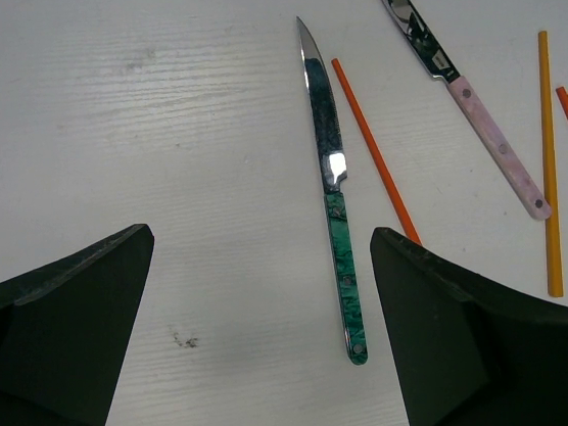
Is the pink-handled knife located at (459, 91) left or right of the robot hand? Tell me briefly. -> Hmm, right.
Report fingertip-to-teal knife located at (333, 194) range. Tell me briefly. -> Approximately 123 mm.
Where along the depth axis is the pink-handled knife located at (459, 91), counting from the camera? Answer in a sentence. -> That's 273 mm.
